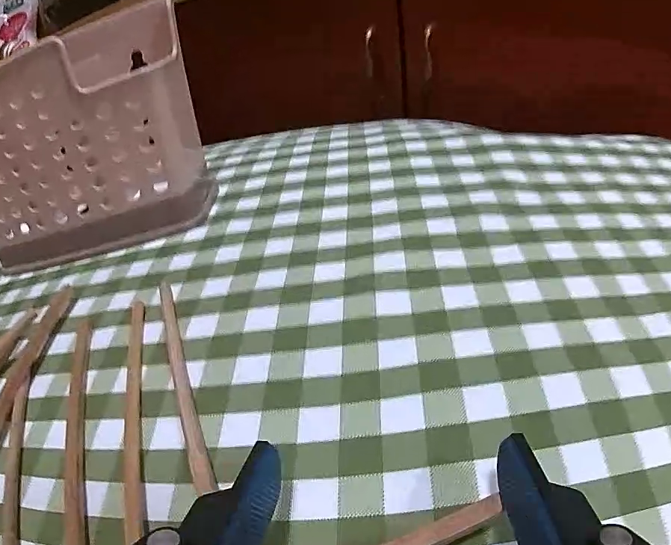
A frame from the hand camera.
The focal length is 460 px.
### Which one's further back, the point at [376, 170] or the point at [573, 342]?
The point at [376, 170]

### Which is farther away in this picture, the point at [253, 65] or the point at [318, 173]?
The point at [253, 65]

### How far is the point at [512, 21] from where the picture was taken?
~17 inches

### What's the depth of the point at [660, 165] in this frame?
~11 inches

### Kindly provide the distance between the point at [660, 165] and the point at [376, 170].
~9 inches

